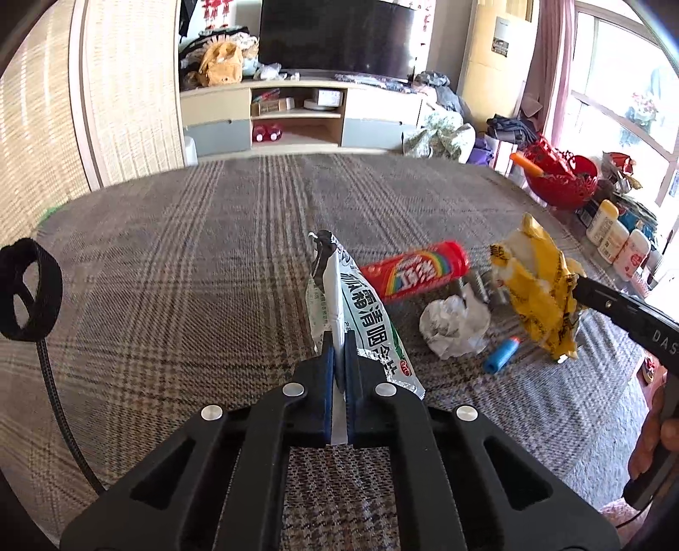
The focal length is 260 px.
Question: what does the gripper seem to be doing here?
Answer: It looks like it's picking up wrappers and other litter from the cloth-covered surface.

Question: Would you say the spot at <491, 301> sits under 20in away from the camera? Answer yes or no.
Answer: Yes.

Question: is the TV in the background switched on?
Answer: No, the screen is dark.

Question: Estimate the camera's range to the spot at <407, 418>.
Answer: About 2.4in.

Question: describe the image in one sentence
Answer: A black gripper reaches over a plaid cloth-covered surface with wrappers, a red tube, crumpled tissue and a small blue item on it, in a cluttered room with a TV at the back.

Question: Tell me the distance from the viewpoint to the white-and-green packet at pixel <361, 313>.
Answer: About 5.4in.

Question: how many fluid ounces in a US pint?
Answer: A US pint is 16 US fluid ounces.

